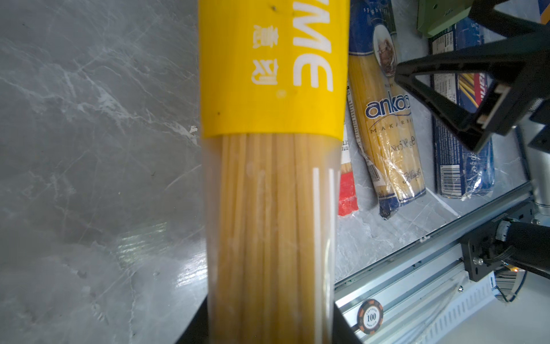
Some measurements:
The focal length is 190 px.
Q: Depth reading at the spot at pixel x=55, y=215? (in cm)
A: I'd estimate 15.1 centimetres.
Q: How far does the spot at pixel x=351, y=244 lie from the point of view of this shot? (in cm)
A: That's 24.1 centimetres.
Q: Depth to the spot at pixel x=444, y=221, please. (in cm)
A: Close to 29.7 centimetres.
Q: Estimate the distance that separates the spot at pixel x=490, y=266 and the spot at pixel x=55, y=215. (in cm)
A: The distance is about 57.1 centimetres.
